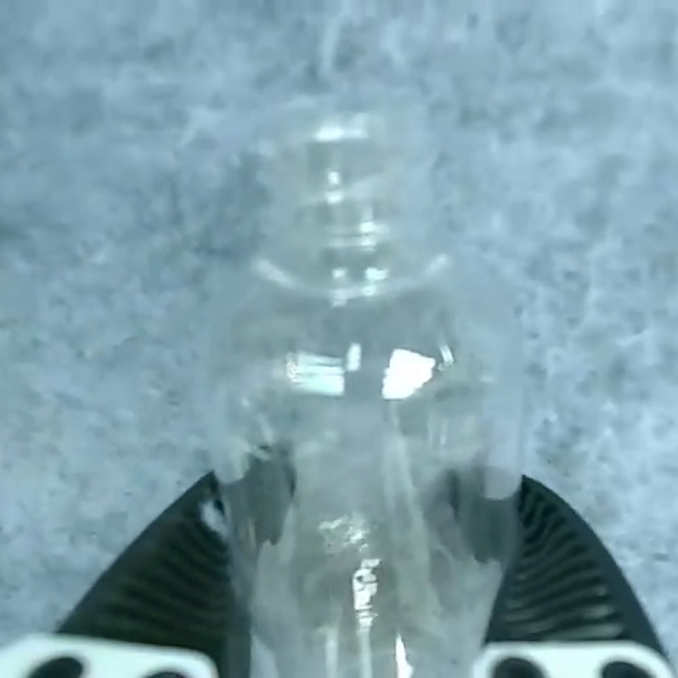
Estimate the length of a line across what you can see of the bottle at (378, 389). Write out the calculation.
Physical size ≈ 5.0 cm
Edges: (212, 389), (519, 389)
Size in pixels = 519 - 212 = 307 px
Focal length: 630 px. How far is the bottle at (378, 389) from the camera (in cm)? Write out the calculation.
Distance from the camera = focal length * physical size / size in pixels = 630 * 5.0 / 307 = 10.3 cm
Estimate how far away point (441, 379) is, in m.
0.098
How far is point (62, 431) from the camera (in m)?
0.116
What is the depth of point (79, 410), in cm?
11.3
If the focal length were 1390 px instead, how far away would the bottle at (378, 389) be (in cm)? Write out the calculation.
Distance from the camera = focal length * physical size / size in pixels = 1390 * 5.0 / 307 = 22.6 cm
